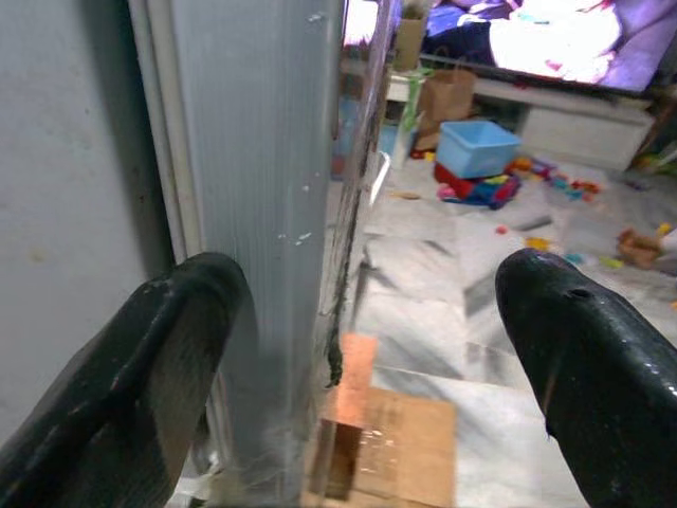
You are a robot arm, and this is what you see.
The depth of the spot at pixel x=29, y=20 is 0.078 m.
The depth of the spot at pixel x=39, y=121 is 0.088 m.
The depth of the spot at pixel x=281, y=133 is 0.084 m.
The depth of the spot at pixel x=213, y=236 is 0.098 m.
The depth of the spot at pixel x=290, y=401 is 0.130 m.
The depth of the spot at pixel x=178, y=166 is 0.090 m.
